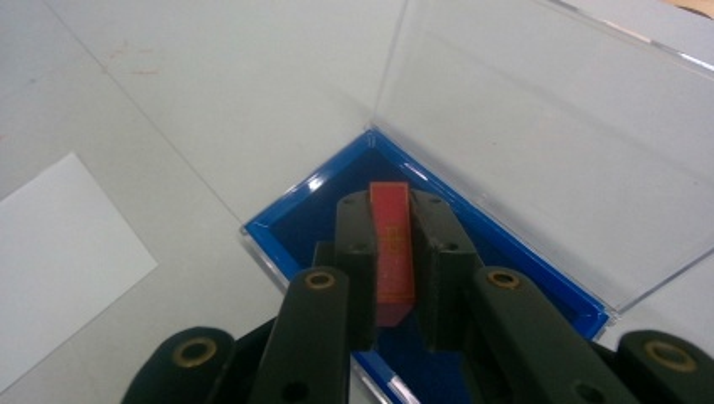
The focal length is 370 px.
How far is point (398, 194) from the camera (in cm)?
10.9
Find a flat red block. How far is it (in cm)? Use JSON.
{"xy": [391, 253], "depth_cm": 9.4}
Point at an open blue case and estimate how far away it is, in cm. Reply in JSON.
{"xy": [295, 226], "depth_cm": 16.8}
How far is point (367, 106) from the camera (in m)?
0.22
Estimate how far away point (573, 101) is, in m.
0.21
